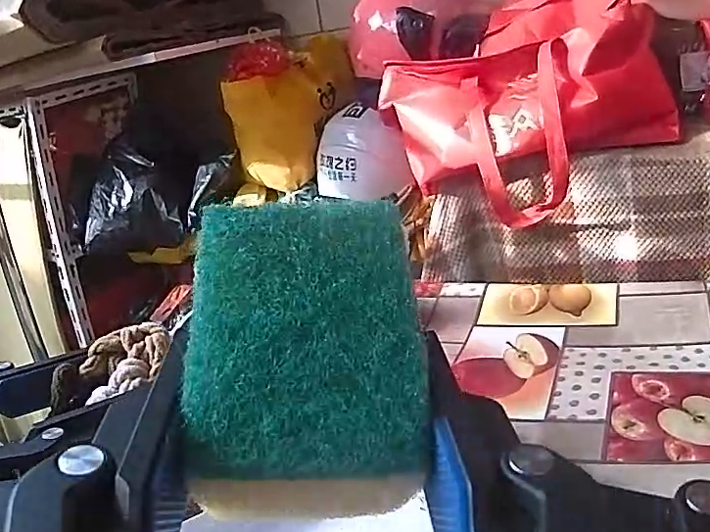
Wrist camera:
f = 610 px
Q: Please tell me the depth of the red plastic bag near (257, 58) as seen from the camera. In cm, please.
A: Around 101.9 cm.
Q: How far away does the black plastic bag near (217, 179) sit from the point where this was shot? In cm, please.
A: Around 112.7 cm.
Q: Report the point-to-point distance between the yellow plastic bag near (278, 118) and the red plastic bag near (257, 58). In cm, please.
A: Around 11.0 cm.
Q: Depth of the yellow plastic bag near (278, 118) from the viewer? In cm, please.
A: Around 104.2 cm.
